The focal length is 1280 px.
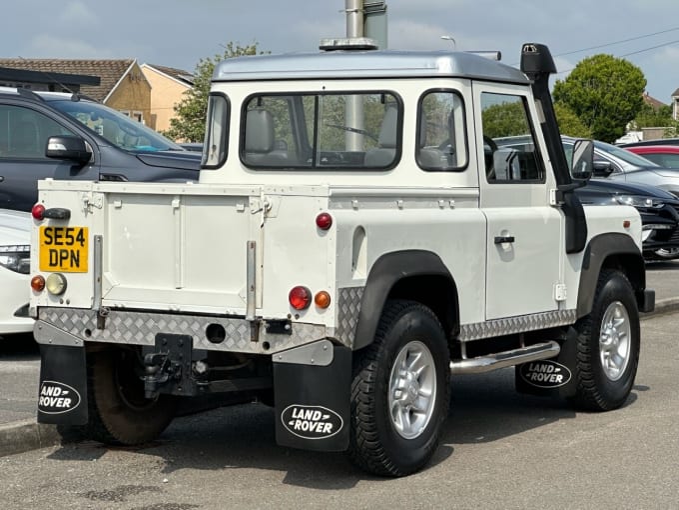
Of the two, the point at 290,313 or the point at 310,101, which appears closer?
the point at 290,313

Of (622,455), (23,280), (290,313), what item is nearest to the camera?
(290,313)

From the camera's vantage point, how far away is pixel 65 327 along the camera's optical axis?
21.8 ft

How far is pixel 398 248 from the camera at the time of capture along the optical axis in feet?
20.9

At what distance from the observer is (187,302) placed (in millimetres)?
6332

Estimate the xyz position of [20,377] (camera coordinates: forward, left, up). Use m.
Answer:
(8.96, 2.23, -0.85)

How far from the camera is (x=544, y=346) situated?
7.90m

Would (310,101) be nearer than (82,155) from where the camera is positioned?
Yes

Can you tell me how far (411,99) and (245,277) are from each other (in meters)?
1.85

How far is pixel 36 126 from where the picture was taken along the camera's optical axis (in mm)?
12102

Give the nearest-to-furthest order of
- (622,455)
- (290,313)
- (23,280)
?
(290,313) < (622,455) < (23,280)

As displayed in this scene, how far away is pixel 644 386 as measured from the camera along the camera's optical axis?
9.52 meters

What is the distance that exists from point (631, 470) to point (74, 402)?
294cm

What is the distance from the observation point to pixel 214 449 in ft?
24.1

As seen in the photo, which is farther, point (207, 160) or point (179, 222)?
point (207, 160)

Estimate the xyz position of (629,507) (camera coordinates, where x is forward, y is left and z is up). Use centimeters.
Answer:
(601, -136, -118)

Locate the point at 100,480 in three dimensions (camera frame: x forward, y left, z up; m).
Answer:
(6.57, 1.23, -1.15)

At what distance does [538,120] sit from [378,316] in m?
2.48

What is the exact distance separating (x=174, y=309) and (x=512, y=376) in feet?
14.2

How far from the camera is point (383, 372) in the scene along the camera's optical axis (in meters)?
6.28

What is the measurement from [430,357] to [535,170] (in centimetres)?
183

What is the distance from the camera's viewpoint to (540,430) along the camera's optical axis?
7926 millimetres

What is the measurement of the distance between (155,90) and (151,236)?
6848cm
